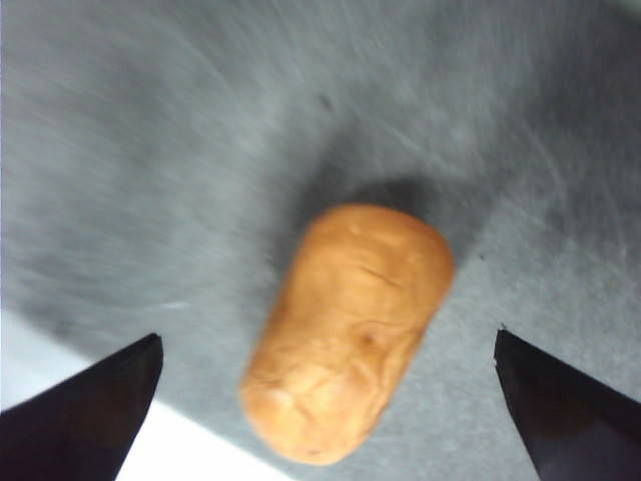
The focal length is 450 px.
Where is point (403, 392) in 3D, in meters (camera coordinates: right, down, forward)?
(0.030, 0.061, 0.181)

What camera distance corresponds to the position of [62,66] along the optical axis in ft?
0.55

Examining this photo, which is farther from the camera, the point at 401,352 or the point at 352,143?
the point at 352,143

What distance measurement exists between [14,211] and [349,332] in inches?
5.79

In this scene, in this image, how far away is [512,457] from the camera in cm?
18.2

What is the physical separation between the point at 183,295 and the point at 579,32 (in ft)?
0.55

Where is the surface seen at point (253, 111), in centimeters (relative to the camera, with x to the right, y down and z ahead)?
(-2.7, -4.6, 16.2)

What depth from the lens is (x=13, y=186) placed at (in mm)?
179

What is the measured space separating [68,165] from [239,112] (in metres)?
0.07

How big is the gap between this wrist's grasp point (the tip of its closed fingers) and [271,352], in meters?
0.02

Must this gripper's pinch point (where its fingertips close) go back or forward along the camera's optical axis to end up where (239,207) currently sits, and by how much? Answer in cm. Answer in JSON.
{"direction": "forward", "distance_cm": 4.7}

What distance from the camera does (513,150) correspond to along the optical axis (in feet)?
0.51

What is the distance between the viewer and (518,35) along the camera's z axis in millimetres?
149

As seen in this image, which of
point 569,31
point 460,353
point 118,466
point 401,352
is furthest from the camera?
point 460,353

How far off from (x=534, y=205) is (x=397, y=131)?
0.06 metres

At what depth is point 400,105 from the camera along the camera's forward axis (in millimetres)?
157

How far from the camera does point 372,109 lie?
0.519 ft

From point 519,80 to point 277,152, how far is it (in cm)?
8.6

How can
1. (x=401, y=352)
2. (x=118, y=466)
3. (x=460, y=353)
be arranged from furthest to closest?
1. (x=460, y=353)
2. (x=401, y=352)
3. (x=118, y=466)

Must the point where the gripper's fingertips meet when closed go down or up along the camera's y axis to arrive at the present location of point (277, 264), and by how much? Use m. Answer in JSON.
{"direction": "up", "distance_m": 0.020}

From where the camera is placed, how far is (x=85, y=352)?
19.1 cm

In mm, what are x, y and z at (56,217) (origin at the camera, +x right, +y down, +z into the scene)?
(-107, -8, 179)

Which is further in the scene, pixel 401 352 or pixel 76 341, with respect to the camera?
pixel 76 341

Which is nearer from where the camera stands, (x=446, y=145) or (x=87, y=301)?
(x=446, y=145)

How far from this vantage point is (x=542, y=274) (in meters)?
0.16

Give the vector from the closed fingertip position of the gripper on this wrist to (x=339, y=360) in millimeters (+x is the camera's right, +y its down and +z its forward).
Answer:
(2, 4, 2)

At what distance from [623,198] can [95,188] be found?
0.19 metres
